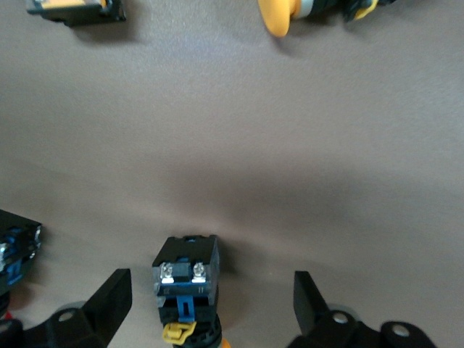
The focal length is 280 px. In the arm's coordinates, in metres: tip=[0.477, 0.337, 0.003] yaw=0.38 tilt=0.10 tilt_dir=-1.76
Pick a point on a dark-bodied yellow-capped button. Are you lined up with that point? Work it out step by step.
Dark-bodied yellow-capped button: pixel (185, 279)
Where the gripper would land: (215, 277)
Gap right in the picture ≈ -0.012 m
Gap up in the picture ≈ 0.012 m
Picture right, in the arm's axes = (cos(yaw), sin(yaw)) = (cos(0.38), sin(0.38)) = (0.929, 0.371)
Picture up, in the arm's axes = (-sin(yaw), cos(yaw)) = (-0.371, 0.929)
Move = gap right × picture right + gap up × picture up = -0.012 × (0.929, 0.371) + 0.012 × (-0.371, 0.929) = (-0.016, 0.007) m
Goal = tip + move = (0.477, 0.337) + (-0.016, 0.007) = (0.461, 0.344) m
Distance to move = √((-0.016)² + 0.007²) = 0.017 m
Lined up (within 0.02 m)? 0.017 < 0.02, so yes
